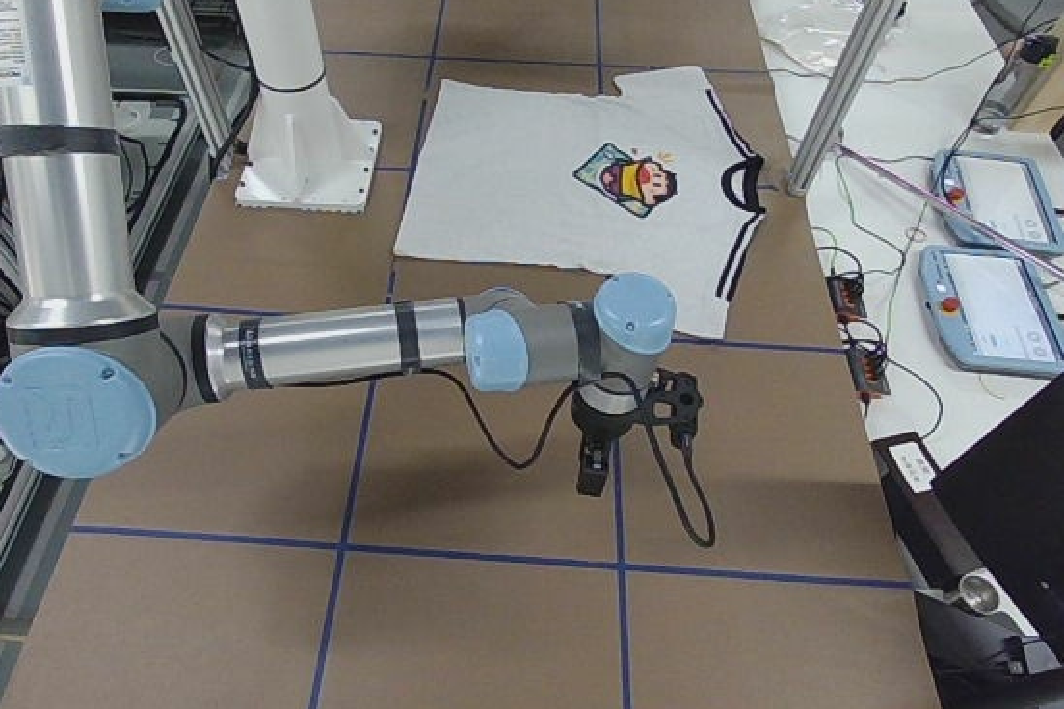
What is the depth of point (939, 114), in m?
1.765
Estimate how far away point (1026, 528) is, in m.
0.880
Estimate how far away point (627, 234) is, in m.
1.373
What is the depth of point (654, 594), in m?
0.981
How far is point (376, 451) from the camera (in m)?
1.112
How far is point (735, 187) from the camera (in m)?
1.449
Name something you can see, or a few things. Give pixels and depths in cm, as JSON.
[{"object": "black laptop", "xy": [1020, 501], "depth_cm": 87.7}, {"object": "black monitor stand", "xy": [1012, 696], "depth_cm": 87.8}]
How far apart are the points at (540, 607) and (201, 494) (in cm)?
52.7
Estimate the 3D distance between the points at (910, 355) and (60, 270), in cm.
138.7
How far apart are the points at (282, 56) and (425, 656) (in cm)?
98.2
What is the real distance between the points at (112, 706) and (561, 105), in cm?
138.6
